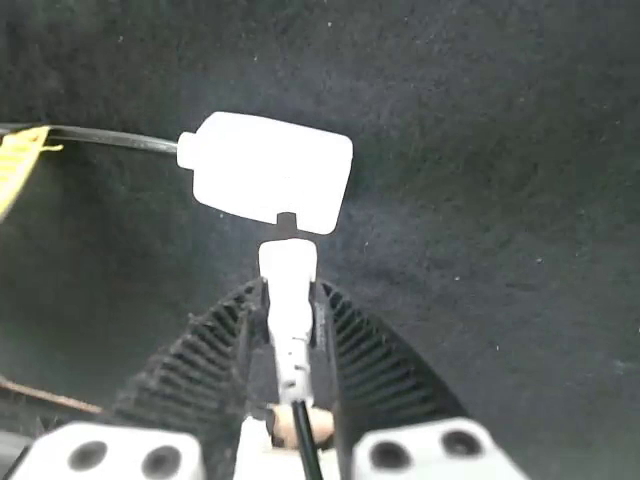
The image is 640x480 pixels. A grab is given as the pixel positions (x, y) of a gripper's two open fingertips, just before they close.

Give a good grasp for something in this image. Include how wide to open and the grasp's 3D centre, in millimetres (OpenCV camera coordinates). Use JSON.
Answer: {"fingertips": [[253, 228], [273, 89]], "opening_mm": 53, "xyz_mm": [-18, -23, 155]}

